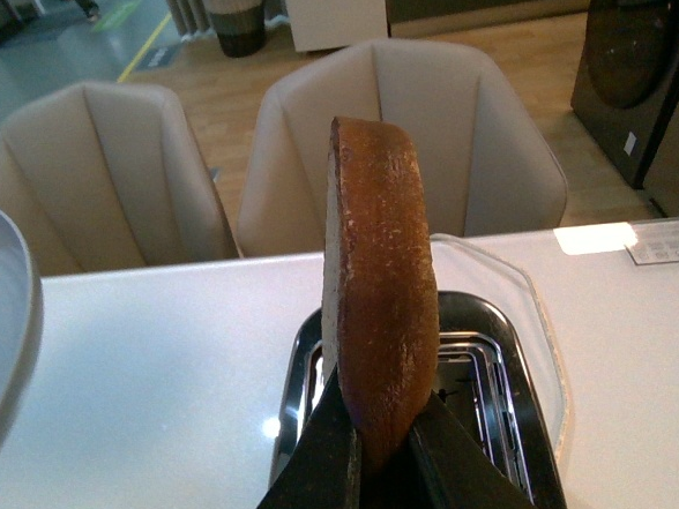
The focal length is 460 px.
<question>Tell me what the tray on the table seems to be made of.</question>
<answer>Shiny metal</answer>
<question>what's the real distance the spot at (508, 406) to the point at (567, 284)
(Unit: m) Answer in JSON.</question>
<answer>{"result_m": 0.333}</answer>
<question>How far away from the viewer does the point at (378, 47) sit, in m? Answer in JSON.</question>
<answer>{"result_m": 0.706}</answer>
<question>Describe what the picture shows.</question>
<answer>A black gripper holds what looks like a slice of bread above a shiny metal tray on a white table, with two beige chairs on the far side and a wooden floor behind them.</answer>
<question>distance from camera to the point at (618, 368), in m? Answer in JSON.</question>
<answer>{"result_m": 0.460}</answer>
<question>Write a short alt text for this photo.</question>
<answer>A gripper holds a brown-crusted piece of food over a tray on a white table.</answer>
